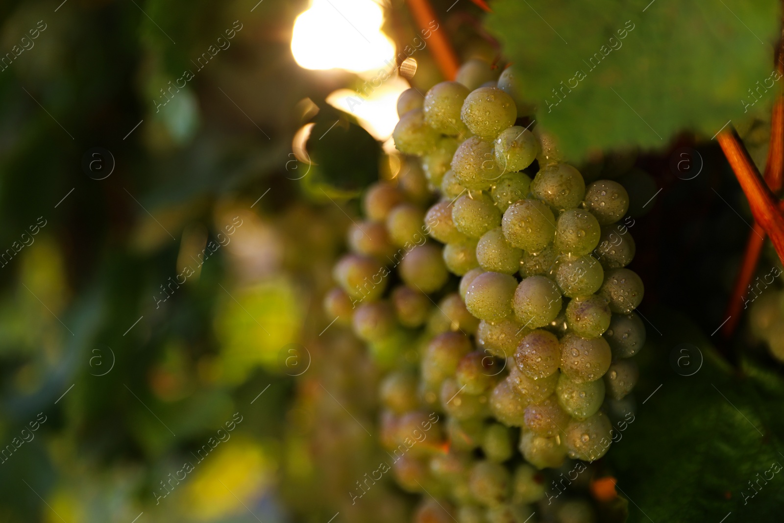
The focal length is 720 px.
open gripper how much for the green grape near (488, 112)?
Approx. 1.5 cm.
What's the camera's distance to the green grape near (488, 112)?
Approx. 18.3 cm.
